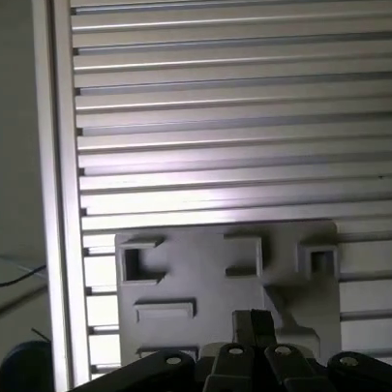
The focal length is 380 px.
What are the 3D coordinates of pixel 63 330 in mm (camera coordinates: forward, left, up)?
(386, 132, -135)

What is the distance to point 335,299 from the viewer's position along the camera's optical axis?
0.364 meters

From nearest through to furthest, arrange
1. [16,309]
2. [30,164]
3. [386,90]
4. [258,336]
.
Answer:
[258,336], [386,90], [16,309], [30,164]

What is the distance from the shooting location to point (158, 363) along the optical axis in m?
0.111

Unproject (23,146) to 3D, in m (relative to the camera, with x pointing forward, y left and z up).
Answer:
(1.216, 0.530, 0.152)

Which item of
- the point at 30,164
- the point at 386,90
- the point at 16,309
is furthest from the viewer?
the point at 30,164

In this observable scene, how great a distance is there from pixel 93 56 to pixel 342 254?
12.37 inches

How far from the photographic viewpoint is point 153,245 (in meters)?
0.341

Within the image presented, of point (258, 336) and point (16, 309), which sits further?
point (16, 309)

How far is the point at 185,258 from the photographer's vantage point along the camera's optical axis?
1.220ft

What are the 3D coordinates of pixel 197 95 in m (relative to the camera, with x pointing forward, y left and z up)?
(0.378, -0.002, 0.098)

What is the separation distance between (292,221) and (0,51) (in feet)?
3.933

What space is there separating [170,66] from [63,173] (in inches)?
5.90

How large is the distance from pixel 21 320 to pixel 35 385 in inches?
7.91

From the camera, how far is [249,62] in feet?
1.231

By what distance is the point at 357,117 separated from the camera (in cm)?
36.8

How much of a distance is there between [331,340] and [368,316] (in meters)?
0.045

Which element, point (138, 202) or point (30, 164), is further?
point (30, 164)

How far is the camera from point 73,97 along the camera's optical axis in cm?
39.0

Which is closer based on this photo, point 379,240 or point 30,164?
point 379,240

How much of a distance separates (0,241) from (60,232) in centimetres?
96.6

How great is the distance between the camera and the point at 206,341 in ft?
1.209

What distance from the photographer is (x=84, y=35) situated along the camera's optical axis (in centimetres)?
38.8
